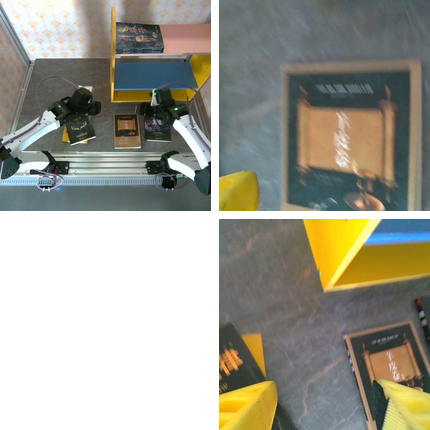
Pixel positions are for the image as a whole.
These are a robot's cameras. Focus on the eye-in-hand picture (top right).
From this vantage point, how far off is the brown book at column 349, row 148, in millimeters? Looks like 252 millimeters.
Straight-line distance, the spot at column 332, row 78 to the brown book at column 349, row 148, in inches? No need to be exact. It's about 3 inches.
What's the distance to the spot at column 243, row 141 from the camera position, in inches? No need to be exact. About 13 inches.
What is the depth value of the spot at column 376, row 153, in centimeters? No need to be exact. 24 centimeters, roughly.
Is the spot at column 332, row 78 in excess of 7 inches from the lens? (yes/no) yes
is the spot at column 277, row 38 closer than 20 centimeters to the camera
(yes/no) no
